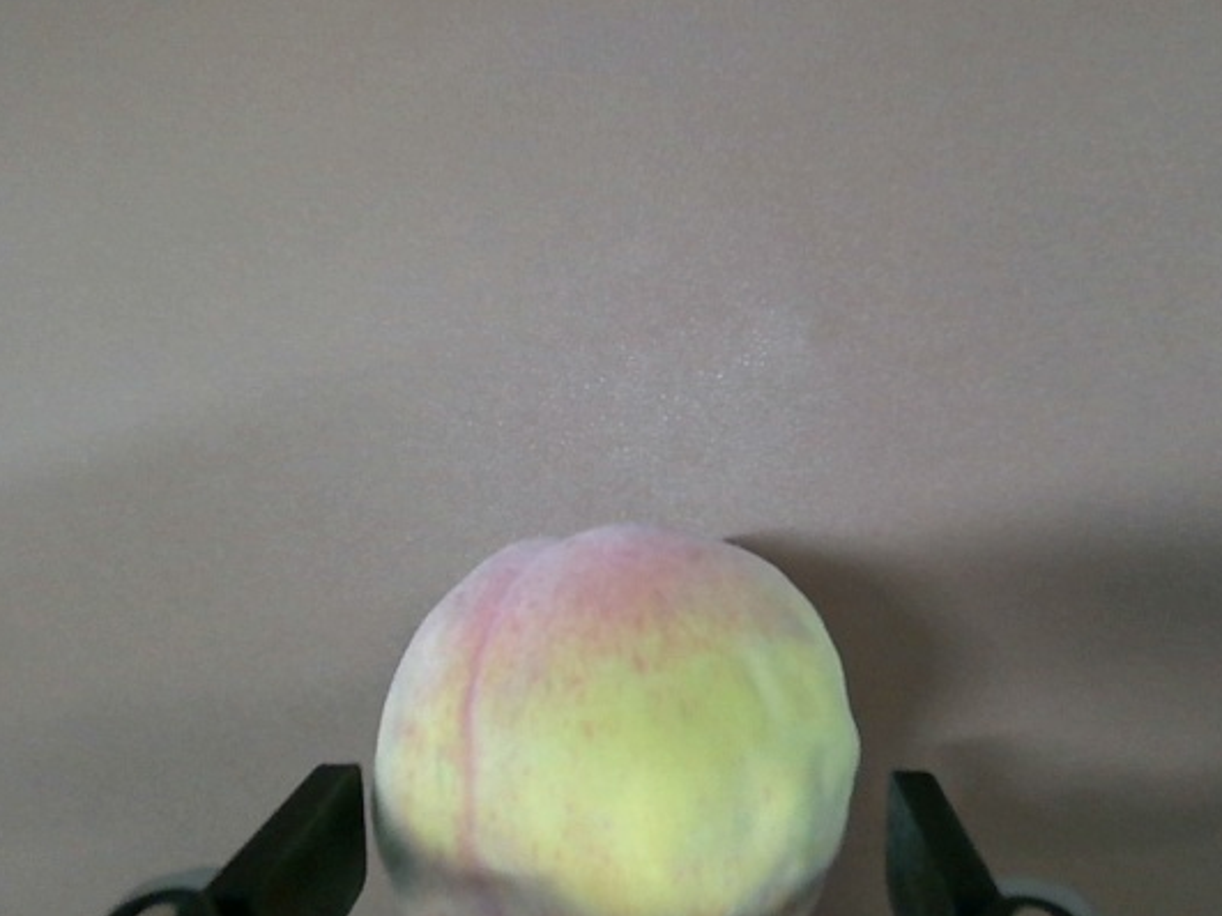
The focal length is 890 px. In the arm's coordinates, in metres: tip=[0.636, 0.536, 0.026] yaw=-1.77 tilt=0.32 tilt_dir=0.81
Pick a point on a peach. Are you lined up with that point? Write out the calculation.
Peach: at (617, 760)
Going straight down, the gripper lands at: (633, 790)
Error right in the picture ≈ 0.013 m
Error up in the picture ≈ 0.017 m
Picture right, in the arm's axes = (cos(yaw), sin(yaw)) = (cos(-1.77), sin(-1.77)) = (-0.198, -0.980)
Picture up, in the arm's axes = (-sin(yaw), cos(yaw)) = (0.980, -0.198)
Move = error right × picture right + error up × picture up = 0.013 × (-0.198, -0.980) + 0.017 × (0.980, -0.198) = (0.014, -0.016) m
New position = tip + move = (0.636, 0.536) + (0.014, -0.016) = (0.650, 0.520) m
Distance to move = √(0.014² + (-0.016)²) = 0.021 m
Lined up (within 0.02 m)? 0.021 ≥ 0.02, so no
